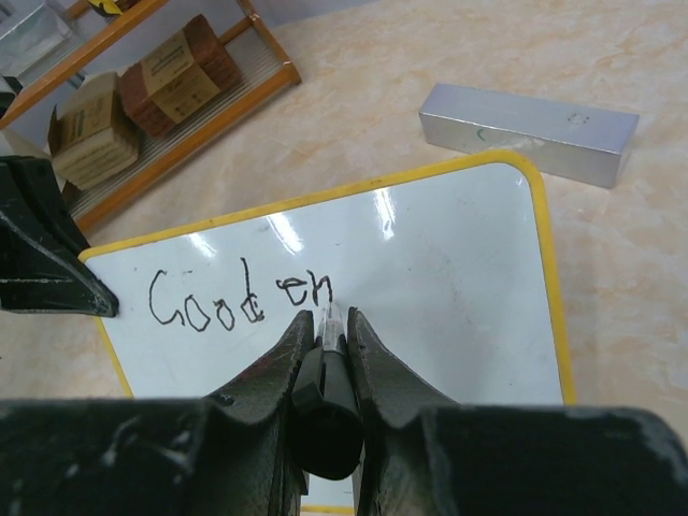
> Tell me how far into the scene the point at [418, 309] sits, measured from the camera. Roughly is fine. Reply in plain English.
Looks like 23 centimetres.
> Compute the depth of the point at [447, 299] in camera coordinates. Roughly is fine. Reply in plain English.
Depth: 22 centimetres.
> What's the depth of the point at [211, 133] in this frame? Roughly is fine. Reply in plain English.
Approximately 54 centimetres.
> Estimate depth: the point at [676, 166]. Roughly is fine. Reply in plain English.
I'd say 32 centimetres.
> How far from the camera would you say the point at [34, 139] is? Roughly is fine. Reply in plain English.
The point at [34, 139] sits about 60 centimetres away.
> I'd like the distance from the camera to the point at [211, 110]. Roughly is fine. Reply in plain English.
About 56 centimetres from the camera.
